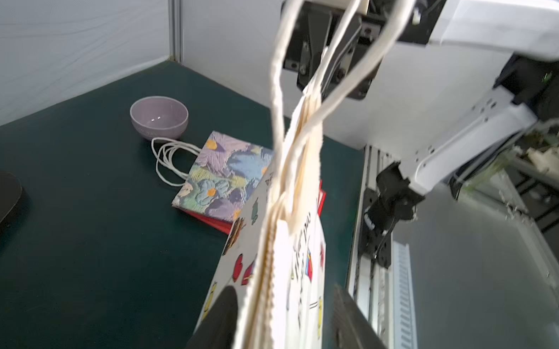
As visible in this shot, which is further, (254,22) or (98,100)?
(254,22)

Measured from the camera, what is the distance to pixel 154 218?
42.8cm

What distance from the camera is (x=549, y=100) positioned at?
0.311 m

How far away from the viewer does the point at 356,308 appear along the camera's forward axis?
0.267 ft

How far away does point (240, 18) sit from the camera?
2.313 ft

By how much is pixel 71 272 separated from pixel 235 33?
2.240 ft

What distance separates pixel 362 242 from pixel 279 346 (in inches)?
19.08

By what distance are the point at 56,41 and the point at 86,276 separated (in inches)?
18.56

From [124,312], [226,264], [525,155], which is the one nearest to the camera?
[226,264]

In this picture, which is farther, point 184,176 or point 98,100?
point 98,100

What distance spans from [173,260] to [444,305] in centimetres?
52.0

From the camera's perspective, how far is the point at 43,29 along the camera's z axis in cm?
47.6

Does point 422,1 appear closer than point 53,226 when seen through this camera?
Yes

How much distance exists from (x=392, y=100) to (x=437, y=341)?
1.804 feet

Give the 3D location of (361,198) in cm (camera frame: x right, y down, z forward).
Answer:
(21.0, 5.6, 61.3)

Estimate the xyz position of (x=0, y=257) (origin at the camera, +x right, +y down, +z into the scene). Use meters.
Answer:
(-0.378, 0.105, 0.335)

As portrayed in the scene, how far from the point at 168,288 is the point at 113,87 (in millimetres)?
527

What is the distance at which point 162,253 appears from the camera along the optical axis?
1.298ft

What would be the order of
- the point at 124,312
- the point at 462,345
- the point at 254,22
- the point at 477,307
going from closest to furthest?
the point at 124,312
the point at 462,345
the point at 477,307
the point at 254,22

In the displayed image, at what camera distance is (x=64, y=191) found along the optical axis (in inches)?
16.36

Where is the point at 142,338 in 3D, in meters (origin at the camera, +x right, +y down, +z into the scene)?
(-0.178, 0.199, 0.322)

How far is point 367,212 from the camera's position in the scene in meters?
0.558

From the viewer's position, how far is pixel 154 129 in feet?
1.593
